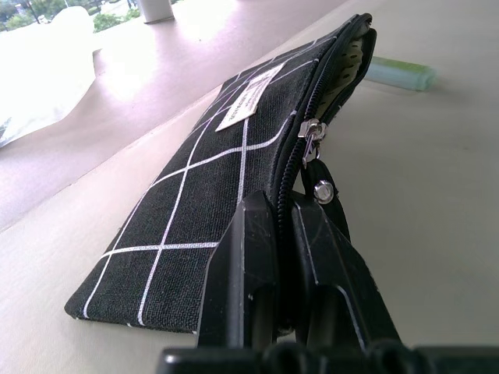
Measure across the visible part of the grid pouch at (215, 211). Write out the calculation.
Physical size ≈ 16.1 cm
Edges: (133, 325), (359, 15)
Apparent size = √((359 − 133)² + (325 − 15)²) = 384 px
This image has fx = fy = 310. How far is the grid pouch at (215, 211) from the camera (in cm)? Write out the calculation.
Distance = focal length × physical size ÷ apparent size = 310 × 16.1 ÷ 384 = 13.0 cm
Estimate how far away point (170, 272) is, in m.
0.117
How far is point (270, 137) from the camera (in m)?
0.119
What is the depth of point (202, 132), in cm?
16.3
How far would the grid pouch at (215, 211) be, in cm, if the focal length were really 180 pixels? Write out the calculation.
Distance = focal length × physical size ÷ apparent size = 180 × 16.1 ÷ 384 = 7.5 cm
